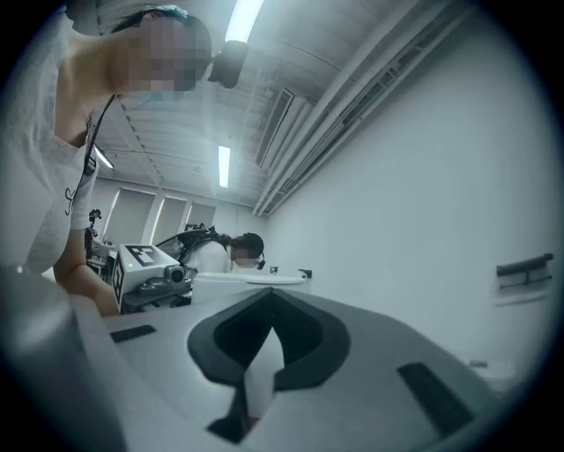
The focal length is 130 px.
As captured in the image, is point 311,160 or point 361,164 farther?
point 311,160

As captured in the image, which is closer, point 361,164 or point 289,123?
point 361,164

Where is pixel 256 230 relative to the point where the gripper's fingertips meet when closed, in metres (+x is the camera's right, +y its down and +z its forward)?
(-0.643, 0.124, 3.219)

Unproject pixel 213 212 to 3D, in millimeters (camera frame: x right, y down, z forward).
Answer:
(-1656, -278, 2991)

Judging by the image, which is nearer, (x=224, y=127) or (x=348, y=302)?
(x=348, y=302)

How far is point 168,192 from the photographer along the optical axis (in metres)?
2.604

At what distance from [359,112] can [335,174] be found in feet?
2.241

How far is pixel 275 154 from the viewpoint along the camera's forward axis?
163.2cm

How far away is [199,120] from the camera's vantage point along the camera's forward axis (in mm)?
1291

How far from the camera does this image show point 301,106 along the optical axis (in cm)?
104.9

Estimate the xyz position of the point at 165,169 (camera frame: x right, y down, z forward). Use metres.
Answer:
(-2.350, -1.080, 2.049)

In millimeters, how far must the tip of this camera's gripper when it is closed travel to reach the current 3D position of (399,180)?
1079

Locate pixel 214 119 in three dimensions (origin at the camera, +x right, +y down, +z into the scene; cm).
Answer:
(-84.8, -130.1, 130.5)

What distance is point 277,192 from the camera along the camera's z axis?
2.318m

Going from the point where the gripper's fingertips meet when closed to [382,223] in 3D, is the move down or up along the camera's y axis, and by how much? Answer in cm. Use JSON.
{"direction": "up", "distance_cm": 5.4}

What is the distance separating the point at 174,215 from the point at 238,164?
200.0cm

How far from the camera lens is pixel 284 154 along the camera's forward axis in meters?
1.544

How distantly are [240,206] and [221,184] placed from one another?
43.44 inches

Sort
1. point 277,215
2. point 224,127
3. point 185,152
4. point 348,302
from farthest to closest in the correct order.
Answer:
point 277,215 > point 185,152 > point 224,127 > point 348,302

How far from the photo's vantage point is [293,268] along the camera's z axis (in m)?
1.818

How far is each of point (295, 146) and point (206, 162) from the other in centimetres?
158.5

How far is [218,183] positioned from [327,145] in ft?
7.063

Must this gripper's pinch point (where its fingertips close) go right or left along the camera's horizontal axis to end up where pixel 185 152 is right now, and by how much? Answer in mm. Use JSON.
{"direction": "left", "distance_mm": 1576}

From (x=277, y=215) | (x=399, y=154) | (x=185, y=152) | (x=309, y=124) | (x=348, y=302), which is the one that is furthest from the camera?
(x=277, y=215)

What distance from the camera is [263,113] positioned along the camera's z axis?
4.221 ft

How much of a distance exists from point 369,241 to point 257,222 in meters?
2.815

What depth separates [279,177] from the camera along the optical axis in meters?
2.032
